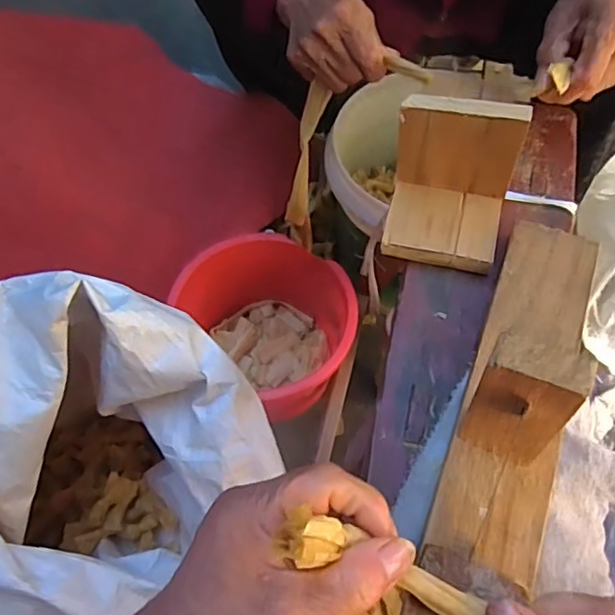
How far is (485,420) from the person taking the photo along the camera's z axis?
30.4 cm

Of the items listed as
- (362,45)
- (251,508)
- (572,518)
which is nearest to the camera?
(251,508)

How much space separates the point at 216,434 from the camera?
478 millimetres

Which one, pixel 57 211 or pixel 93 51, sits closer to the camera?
pixel 57 211

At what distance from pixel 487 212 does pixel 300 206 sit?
23.2cm

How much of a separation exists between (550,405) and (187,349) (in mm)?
293

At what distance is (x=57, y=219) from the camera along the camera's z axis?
33.85 inches

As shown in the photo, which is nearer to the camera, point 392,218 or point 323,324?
point 392,218

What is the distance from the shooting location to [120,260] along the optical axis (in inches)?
32.74

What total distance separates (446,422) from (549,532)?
8.2 cm

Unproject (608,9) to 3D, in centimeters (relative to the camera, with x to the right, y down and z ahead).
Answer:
(21.4, -21.2, 40.9)

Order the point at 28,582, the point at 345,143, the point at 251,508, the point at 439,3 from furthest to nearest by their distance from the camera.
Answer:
the point at 345,143 → the point at 439,3 → the point at 28,582 → the point at 251,508

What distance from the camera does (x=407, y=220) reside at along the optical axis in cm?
42.5

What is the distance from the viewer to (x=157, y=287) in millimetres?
811

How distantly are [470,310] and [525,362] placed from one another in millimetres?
153

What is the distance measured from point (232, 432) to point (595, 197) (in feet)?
2.04

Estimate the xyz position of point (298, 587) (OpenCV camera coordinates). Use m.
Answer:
(-0.003, 0.108, 0.222)

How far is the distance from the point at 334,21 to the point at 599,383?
55.1 centimetres

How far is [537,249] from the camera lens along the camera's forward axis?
39.8cm

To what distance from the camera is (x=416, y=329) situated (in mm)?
396

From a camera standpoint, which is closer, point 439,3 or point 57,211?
point 439,3

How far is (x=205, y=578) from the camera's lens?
0.23 meters

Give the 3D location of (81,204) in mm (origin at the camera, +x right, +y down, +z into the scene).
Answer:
(-339, -155, 860)
